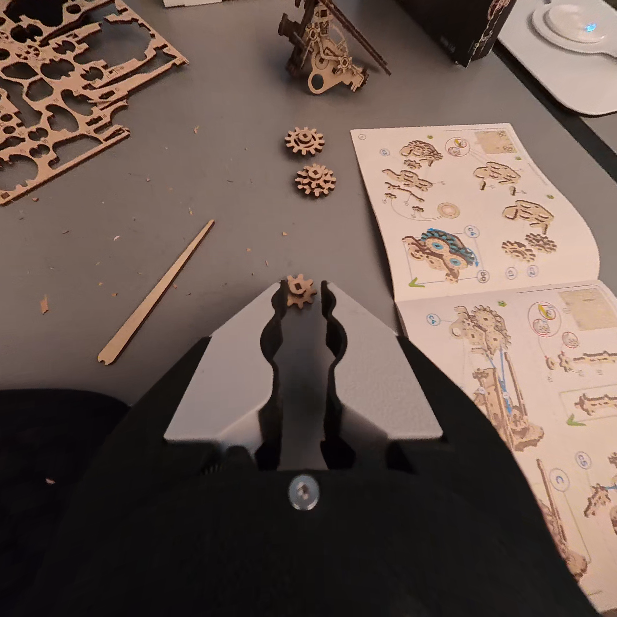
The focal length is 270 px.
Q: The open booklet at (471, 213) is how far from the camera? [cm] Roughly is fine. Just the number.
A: 18
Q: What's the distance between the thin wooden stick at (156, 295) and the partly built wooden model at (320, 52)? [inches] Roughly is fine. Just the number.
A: 9
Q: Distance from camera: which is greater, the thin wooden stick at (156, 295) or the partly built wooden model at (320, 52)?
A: partly built wooden model
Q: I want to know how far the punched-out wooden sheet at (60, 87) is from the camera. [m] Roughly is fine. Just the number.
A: 0.20
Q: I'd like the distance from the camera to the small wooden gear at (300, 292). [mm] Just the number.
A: 159
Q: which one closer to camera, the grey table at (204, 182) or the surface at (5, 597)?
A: surface at (5, 597)
